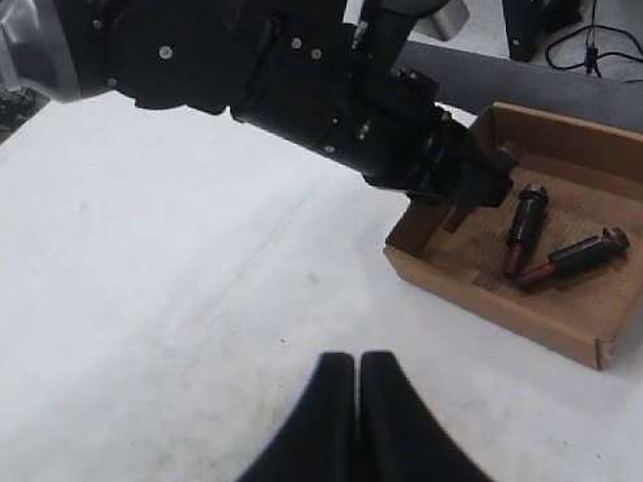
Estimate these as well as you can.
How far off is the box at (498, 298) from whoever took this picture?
The camera is 383 mm from the box at (498, 298).
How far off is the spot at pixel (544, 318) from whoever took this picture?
The camera is 366 mm from the spot at pixel (544, 318).
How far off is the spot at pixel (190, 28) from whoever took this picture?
The camera is 299 mm from the spot at pixel (190, 28).
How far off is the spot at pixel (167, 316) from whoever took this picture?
The camera is 515 mm from the spot at pixel (167, 316).
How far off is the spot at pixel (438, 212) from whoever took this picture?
The camera is 471 mm from the spot at pixel (438, 212).
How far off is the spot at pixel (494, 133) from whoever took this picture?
The camera is 495 mm from the spot at pixel (494, 133).
